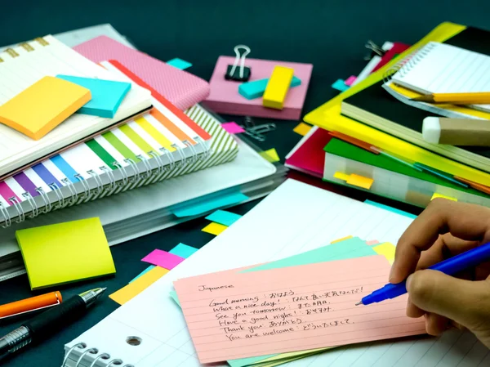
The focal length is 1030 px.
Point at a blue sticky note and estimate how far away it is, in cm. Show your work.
Position in the image: (100, 95)
Edges: (56, 77), (122, 101)
Apparent size = √((122 - 56)² + (101 - 77)²) = 70 px
Actual size ≈ 5.3 cm
Distance = focal length × actual size / apparent size = 1030 × 5.3 / 70 = 78.0 cm
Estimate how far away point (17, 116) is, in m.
0.749
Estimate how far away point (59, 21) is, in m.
1.050
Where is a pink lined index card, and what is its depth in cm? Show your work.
Position in the image: (291, 310)
Edges: (184, 315), (404, 302)
Apparent size = √((404 - 184)² + (315 - 302)²) = 220 px
Actual size ≈ 14.3 cm
Distance = focal length × actual size / apparent size = 1030 × 14.3 / 220 = 67.0 cm
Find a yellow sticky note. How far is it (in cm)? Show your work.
Position in the image: (65, 252)
Edges: (22, 256), (109, 249)
Apparent size = √((109 - 22)² + (256 - 249)²) = 87 px
Actual size ≈ 6.2 cm
Distance = focal length × actual size / apparent size = 1030 × 6.2 / 87 = 73.4 cm
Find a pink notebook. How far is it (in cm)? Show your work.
Position in the image: (149, 70)
Edges: (83, 42), (206, 96)
Apparent size = √((206 - 83)² + (96 - 42)²) = 134 px
Actual size ≈ 11.6 cm
Distance = focal length × actual size / apparent size = 1030 × 11.6 / 134 = 89.2 cm
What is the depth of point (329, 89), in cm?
94.4
